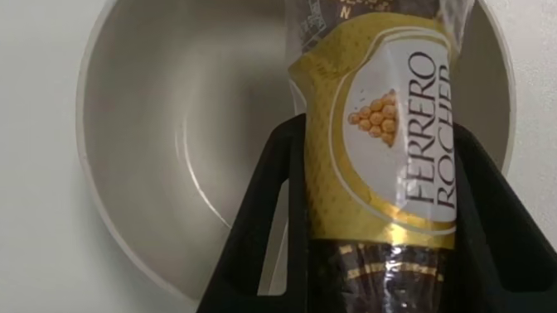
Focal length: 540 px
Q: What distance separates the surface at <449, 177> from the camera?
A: about 8.7cm
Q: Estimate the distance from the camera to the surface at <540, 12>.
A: about 18.1cm
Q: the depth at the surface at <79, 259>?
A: about 20.9cm
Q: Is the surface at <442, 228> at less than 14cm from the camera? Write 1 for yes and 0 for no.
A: 1
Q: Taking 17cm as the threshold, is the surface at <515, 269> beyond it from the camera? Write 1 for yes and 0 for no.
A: 0
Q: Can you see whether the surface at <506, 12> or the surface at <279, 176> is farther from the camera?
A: the surface at <506, 12>
